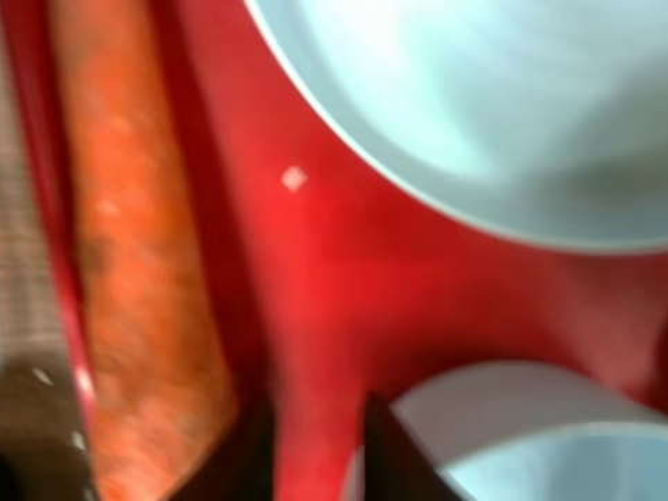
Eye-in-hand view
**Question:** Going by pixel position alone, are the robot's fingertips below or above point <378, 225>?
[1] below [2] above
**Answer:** 1

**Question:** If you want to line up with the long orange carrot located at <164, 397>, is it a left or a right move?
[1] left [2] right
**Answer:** 1

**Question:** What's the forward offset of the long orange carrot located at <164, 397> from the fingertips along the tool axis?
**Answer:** 0.7 centimetres

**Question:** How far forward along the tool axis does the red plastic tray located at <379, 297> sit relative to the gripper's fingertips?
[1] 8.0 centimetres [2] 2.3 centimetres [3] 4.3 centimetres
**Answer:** 3

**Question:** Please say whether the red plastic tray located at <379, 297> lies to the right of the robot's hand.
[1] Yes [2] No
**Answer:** 1

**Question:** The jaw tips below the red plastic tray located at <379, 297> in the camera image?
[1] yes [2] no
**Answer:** 1

